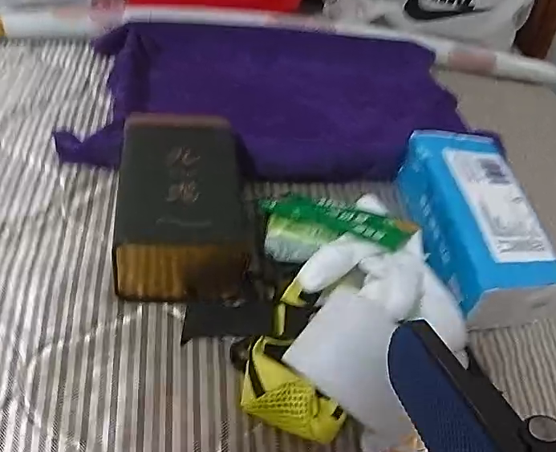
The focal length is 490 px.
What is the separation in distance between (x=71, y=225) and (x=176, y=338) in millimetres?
120

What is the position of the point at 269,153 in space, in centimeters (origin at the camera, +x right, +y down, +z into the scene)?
(-0.7, -5.6, 38.5)

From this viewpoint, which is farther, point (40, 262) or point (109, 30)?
point (109, 30)

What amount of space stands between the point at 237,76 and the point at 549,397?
1.382 feet

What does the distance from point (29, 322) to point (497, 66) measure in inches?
25.57

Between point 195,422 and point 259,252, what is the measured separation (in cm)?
12.8

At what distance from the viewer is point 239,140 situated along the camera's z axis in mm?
377

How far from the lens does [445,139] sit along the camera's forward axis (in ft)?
1.305

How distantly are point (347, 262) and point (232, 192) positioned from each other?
0.084 meters

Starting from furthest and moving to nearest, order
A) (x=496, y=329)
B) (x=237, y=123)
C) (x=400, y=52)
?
(x=400, y=52) → (x=237, y=123) → (x=496, y=329)

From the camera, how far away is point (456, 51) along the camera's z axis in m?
0.600

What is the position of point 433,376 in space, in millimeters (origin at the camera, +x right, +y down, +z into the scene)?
(33, 31, 96)

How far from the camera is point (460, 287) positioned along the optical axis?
1.083ft

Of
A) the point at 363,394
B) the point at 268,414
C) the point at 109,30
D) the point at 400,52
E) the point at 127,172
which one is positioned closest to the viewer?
the point at 363,394

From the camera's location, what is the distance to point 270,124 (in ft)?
1.480

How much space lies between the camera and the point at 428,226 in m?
0.381

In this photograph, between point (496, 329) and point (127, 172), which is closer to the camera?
point (127, 172)

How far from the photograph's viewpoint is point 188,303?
312 mm

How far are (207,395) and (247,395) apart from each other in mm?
24

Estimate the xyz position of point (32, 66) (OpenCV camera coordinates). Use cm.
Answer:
(-25.7, -16.9, 45.7)

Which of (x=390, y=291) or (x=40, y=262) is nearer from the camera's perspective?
(x=390, y=291)

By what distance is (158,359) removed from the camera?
0.945 feet

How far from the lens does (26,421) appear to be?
240 mm
